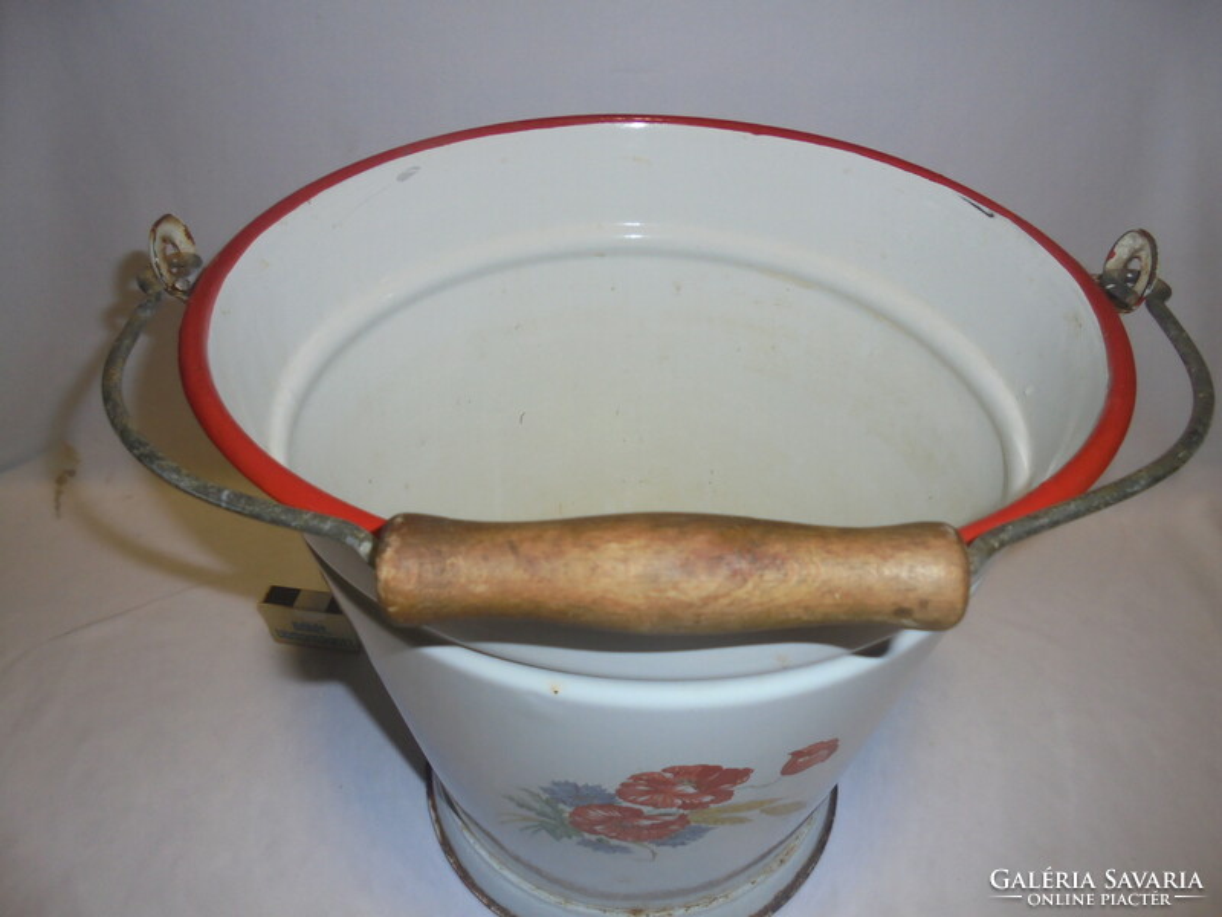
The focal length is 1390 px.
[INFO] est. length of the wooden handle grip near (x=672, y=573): 12 centimeters.
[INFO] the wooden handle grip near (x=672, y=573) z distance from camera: 29 centimeters.
